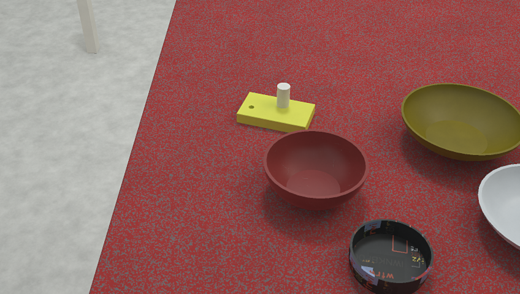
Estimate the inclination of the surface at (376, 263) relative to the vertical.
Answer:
90 degrees
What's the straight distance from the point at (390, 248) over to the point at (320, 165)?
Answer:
4.7 inches
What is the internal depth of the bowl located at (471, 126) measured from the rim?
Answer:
1.2 inches
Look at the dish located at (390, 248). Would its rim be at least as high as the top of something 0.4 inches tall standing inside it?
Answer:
yes
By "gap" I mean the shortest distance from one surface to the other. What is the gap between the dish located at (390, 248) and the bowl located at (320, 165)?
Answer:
1.1 inches
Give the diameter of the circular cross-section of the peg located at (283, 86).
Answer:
0.6 inches
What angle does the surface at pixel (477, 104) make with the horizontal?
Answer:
45 degrees
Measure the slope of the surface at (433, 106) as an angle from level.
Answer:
39 degrees
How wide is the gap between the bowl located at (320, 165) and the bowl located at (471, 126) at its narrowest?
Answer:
2.6 inches
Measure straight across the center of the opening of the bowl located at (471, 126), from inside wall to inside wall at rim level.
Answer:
4.8 inches
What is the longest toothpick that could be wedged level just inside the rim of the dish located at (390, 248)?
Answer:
2.5 inches
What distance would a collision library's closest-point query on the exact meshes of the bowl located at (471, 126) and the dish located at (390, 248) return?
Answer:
4.0 inches
